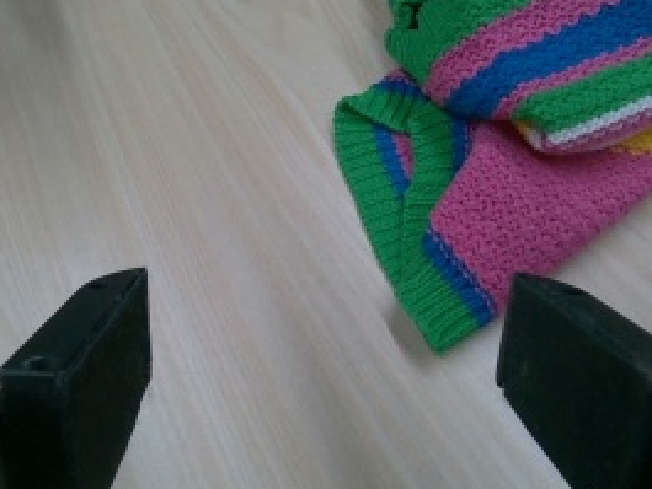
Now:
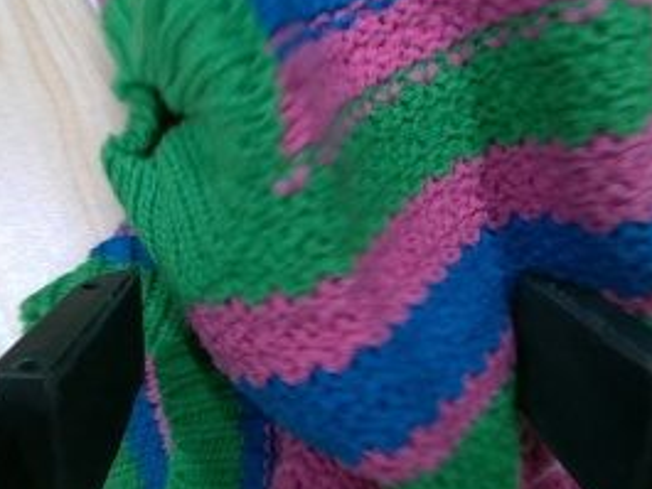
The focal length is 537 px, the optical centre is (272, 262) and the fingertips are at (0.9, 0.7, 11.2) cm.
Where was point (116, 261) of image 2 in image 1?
[383, 90]
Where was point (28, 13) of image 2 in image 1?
[325, 0]
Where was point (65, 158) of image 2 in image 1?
[347, 61]
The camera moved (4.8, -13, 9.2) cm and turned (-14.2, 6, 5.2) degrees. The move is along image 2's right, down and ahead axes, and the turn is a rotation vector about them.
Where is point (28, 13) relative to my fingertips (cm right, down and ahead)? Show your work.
Match in image 1: (325, 0)
Lens distortion: small
Without the rotation = (325, 0) rotated by (14.2, -6, -5.2) degrees = (238, -193)
Parallax in x = 238 − 28 = 210 px
Pixels from centre = 238 − 272 = -34 px
Depth = (focal length × move right − pixels from centre × move ahead) / parallax = (537 × 4.8 − (-34) × 9.2) / 210 = (2577.6 − (-312.8)) / 210 = 2890.4 / 210 = 13.8 cm
Right of the camera = (x − centre x) × depth / focal length = (28 − 272) × 13.8 / 537 = -6.3 cm
Down from the camera = (y − centre y) × depth / focal length = (13 − 262) × 13.8 / 537 = -6.4 cm
Offset = (right, down, depth) − fingertips = (-6.3, -6.4, 13.8) − (0.9, 0.7, 11.2) = (-7.2, -7.1, 2.6) cm
Between the fingers? no
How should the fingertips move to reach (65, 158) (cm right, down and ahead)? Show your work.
Match in image 1: (347, 61)
Lens distortion: small
Without the rotation = (347, 61) rotated by (14.2, -6, -5.2) degrees = (269, -112)
Parallax in y = -112 − 158 = -270 px
Pixels from centre = -112 − 262 = -374 px
Depth = (focal length × move down − pixels from centre × move ahead) / parallax = (537 × (-13) − (-374) × 9.2) / (-270) = (-6981 − (-3440.8)) / (-270) = -3540.2 / (-270) = 13.1 cm
Right of the camera = (x − centre x) × depth / focal length = (65 − 272) × 13.1 / 537 = -5.0 cm
Down from the camera = (y − centre y) × depth / focal length = (158 − 262) × 13.1 / 537 = -2.5 cm
Offset = (right, down, depth) − fingertips = (-5.0, -2.5, 13.1) − (0.9, 0.7, 11.2) = (-5.9, -3.2, 1.9) cm
Between the fingers? no
